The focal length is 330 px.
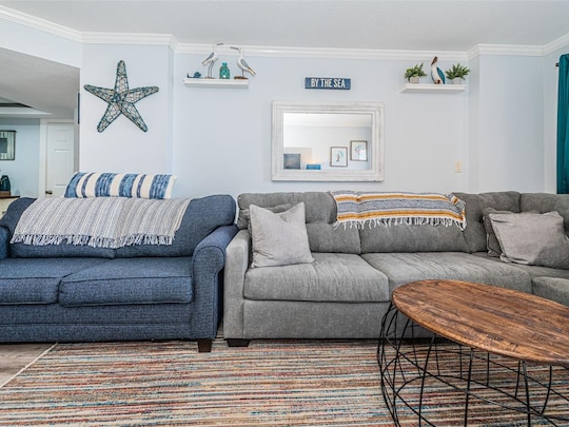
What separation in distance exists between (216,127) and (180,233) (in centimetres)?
130

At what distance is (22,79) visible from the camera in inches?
135

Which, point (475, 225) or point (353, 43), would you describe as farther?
point (353, 43)

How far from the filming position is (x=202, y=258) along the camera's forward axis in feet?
6.20

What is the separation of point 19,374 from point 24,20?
2.78 metres

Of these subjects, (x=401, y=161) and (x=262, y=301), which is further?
(x=401, y=161)

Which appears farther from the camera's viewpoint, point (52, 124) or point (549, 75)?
point (52, 124)

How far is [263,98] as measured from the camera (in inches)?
130

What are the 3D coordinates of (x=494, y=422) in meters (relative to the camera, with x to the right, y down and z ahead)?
(0.87, 0.86, 1.38)

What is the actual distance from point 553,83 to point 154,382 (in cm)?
416

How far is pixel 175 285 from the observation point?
1866 millimetres

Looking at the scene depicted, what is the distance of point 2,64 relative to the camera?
3.06 m

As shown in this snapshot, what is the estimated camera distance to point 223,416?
4.59ft

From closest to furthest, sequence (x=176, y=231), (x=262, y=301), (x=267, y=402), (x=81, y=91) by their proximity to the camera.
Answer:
(x=267, y=402)
(x=262, y=301)
(x=176, y=231)
(x=81, y=91)

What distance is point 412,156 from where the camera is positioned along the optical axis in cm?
339

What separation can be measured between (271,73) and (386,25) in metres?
1.11

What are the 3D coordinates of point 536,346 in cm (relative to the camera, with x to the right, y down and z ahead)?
(77, 40, 101)

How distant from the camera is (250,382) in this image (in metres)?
1.64

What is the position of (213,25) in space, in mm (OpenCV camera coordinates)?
(-611, -1613, 2858)

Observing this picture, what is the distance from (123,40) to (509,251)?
3629 mm

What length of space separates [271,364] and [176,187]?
2076 millimetres

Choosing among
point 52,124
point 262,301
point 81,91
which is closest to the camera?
point 262,301

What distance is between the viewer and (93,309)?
1882mm
